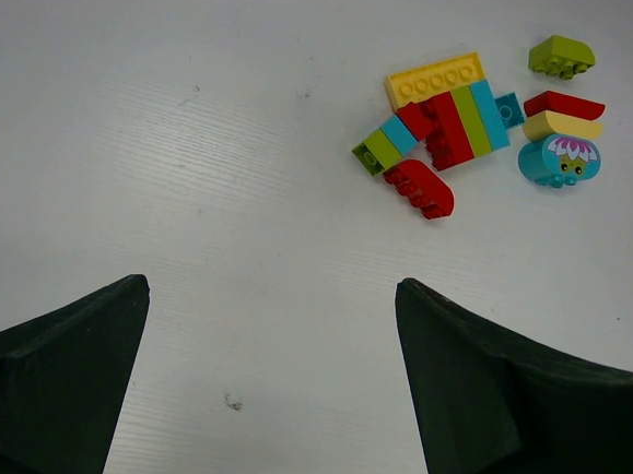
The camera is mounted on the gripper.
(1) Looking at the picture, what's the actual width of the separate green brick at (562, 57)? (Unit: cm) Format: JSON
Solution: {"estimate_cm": 3.5}
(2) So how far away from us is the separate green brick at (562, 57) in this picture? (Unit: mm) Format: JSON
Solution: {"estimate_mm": 392}
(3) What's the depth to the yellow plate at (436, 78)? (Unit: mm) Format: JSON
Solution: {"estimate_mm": 388}
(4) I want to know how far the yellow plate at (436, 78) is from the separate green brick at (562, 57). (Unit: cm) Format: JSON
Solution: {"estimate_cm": 12.1}
